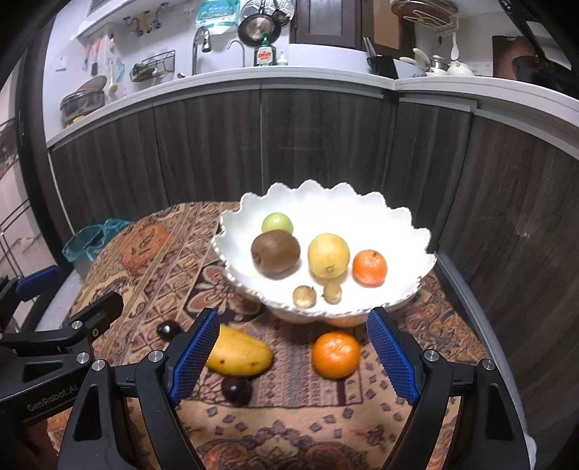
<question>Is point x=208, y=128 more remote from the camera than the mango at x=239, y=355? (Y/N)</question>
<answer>Y</answer>
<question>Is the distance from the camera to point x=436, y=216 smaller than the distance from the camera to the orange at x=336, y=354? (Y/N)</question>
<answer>N</answer>
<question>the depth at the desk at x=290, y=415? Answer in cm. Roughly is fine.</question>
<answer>15 centimetres.</answer>
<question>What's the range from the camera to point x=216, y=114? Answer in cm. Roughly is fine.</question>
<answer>Maybe 60 centimetres.</answer>
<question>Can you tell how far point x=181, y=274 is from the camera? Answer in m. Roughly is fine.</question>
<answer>Depth: 0.29 metres.</answer>
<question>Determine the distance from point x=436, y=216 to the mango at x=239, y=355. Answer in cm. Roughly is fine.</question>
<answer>Approximately 49 centimetres.</answer>
